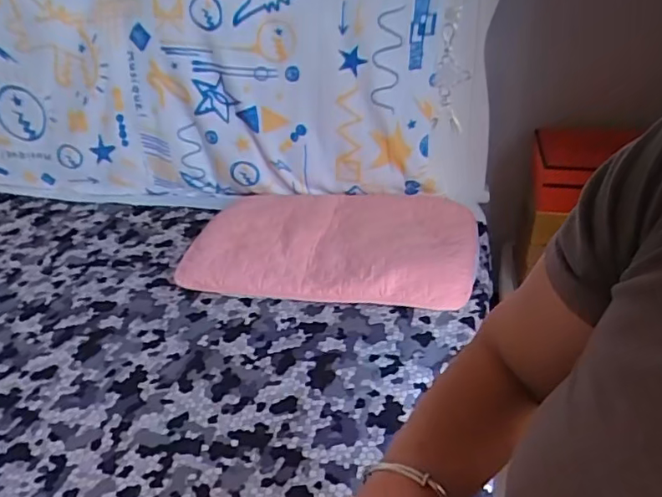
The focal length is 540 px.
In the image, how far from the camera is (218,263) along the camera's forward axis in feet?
4.351

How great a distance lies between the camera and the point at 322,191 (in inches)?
65.56

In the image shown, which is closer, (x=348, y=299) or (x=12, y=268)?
(x=348, y=299)

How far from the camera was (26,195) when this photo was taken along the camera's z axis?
2052 millimetres

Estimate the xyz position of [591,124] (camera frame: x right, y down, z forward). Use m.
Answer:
(0.690, -0.329, 1.439)

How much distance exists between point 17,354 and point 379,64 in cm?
109.3

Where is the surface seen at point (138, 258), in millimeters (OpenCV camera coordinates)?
(-536, 27, 1513)

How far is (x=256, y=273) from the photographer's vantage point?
4.240 feet

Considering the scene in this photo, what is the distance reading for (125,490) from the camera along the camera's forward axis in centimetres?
83.0

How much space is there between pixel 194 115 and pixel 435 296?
0.982 meters

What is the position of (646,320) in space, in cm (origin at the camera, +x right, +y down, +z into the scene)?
(12.7, 2.9, 21.7)

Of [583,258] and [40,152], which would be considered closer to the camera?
[583,258]

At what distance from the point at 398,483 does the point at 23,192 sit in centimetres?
218.7

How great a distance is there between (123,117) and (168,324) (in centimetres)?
95.5

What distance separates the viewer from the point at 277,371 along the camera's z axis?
3.393 feet

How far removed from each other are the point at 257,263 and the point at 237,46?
68.3cm

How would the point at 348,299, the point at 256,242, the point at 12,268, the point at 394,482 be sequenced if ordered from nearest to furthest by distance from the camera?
the point at 394,482 → the point at 348,299 → the point at 256,242 → the point at 12,268

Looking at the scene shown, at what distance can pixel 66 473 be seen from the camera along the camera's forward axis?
869 mm

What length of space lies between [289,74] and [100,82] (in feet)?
2.481

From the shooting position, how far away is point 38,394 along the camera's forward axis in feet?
3.442

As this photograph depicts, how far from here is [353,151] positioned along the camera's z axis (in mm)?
1590

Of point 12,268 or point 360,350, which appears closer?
point 360,350

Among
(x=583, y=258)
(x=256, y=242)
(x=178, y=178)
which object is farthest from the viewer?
(x=178, y=178)
